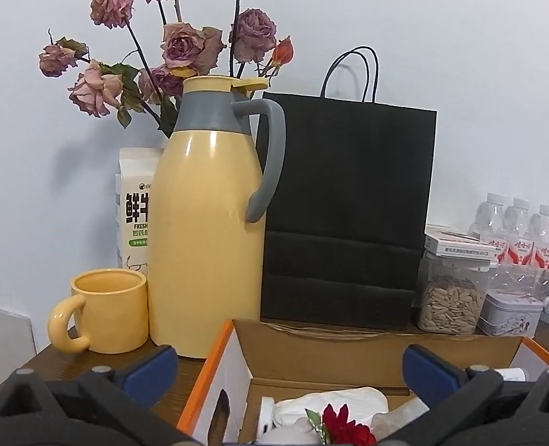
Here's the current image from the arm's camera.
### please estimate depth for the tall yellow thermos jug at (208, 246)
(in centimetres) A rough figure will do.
36

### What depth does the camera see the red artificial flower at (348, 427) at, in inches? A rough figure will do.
8

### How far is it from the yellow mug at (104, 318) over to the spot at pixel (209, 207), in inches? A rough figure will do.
7

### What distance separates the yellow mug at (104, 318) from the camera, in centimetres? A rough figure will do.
35

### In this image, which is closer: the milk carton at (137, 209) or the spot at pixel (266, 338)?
spot at pixel (266, 338)

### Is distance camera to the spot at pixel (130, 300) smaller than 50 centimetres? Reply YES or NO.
YES

